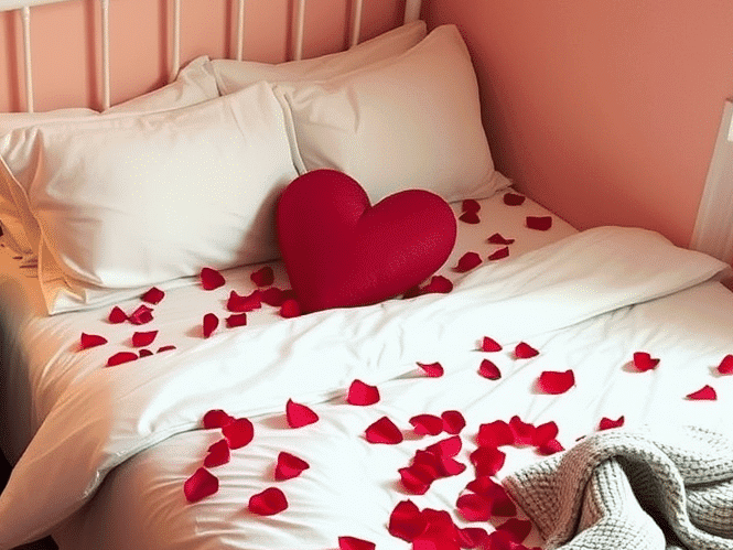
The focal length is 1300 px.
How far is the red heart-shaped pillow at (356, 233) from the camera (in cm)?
256.2
